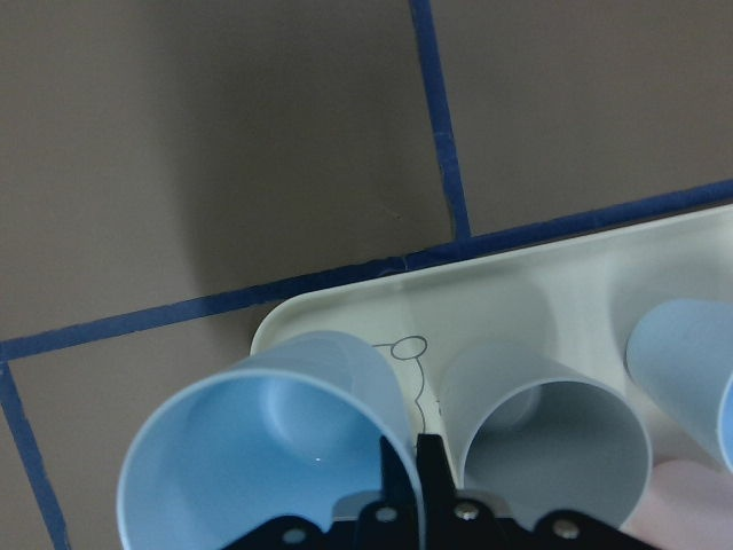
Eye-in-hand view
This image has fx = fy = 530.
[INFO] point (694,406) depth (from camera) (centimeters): 21
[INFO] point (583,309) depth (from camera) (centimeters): 27
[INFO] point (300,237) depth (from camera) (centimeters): 26
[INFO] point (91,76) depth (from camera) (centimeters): 24
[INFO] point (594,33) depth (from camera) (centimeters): 26
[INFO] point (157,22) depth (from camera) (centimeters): 23
